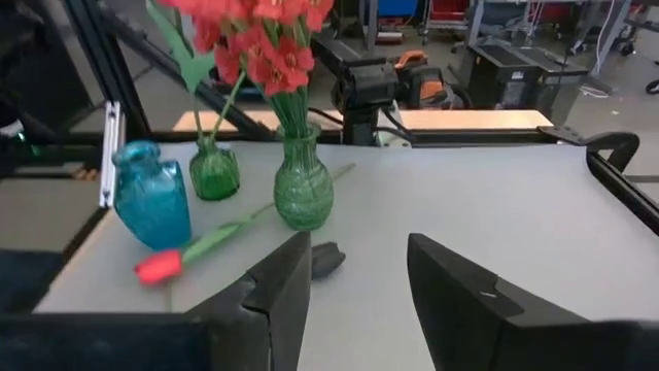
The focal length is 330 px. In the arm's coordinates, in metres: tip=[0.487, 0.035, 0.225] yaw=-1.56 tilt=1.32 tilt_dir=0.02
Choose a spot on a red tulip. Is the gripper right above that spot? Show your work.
Red tulip: at (160, 265)
Going straight down, the gripper lands: below the picture
Gap right in the picture ≈ -0.199 m
Gap up in the picture ≈ 0.157 m
Picture right, in the arm's axes = (cos(yaw), sin(yaw)) = (cos(-1.56), sin(-1.56)) = (0.011, -1.000)
Picture up, in the arm's axes = (-sin(yaw), cos(yaw)) = (1.000, 0.011)
Move = gap right * picture right + gap up * picture up = -0.199 * (0.011, -1.000) + 0.157 * (1.000, 0.011) = (0.155, 0.201) m
Target = tip + move = (0.487, 0.035) + (0.155, 0.201) = (0.642, 0.236) m
Length of the move = sqrt(0.155^2 + 0.201^2) = 0.254 m
Lined up (within 0.02 m)? 0.254 >= 0.02, so no
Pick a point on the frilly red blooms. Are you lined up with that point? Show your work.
Frilly red blooms: at (262, 37)
Going straight down, the gripper lands: below the picture
Gap right in the picture ≈ -0.057 m
Gap up in the picture ≈ 0.176 m
Picture right, in the arm's axes = (cos(yaw), sin(yaw)) = (cos(-1.56), sin(-1.56)) = (0.011, -1.000)
Picture up, in the arm's axes = (-sin(yaw), cos(yaw)) = (1.000, 0.011)
Move = gap right * picture right + gap up * picture up = -0.057 * (0.011, -1.000) + 0.176 * (1.000, 0.011) = (0.175, 0.059) m
Target = tip + move = (0.487, 0.035) + (0.175, 0.059) = (0.662, 0.094) m
Length of the move = sqrt(0.175^2 + 0.059^2) = 0.185 m
Lined up (within 0.02 m)? 0.185 >= 0.02, so no
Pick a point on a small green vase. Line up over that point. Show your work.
Small green vase: at (214, 169)
Going straight down, the gripper lands: below the picture
Gap right in the picture ≈ -0.178 m
Gap up in the picture ≈ 0.305 m
Picture right, in the arm's axes = (cos(yaw), sin(yaw)) = (cos(-1.56), sin(-1.56)) = (0.011, -1.000)
Picture up, in the arm's axes = (-sin(yaw), cos(yaw)) = (1.000, 0.011)
Move = gap right * picture right + gap up * picture up = -0.178 * (0.011, -1.000) + 0.305 * (1.000, 0.011) = (0.303, 0.181) m
Target = tip + move = (0.487, 0.035) + (0.303, 0.181) = (0.790, 0.216) m
Length of the move = sqrt(0.303^2 + 0.181^2) = 0.353 m
Lined up before the move (within 0.02 m)? 0.353 >= 0.02, so no
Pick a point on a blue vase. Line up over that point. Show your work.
Blue vase: at (152, 201)
Going straight down, the gripper lands: below the picture
Gap right in the picture ≈ -0.203 m
Gap up in the picture ≈ 0.195 m
Picture right, in the arm's axes = (cos(yaw), sin(yaw)) = (cos(-1.56), sin(-1.56)) = (0.011, -1.000)
Picture up, in the arm's axes = (-sin(yaw), cos(yaw)) = (1.000, 0.011)
Move = gap right * picture right + gap up * picture up = -0.203 * (0.011, -1.000) + 0.195 * (1.000, 0.011) = (0.193, 0.205) m
Target = tip + move = (0.487, 0.035) + (0.193, 0.205) = (0.680, 0.240) m
Length of the move = sqrt(0.193^2 + 0.205^2) = 0.282 m
Lined up before the move (within 0.02 m)? 0.282 >= 0.02, so no
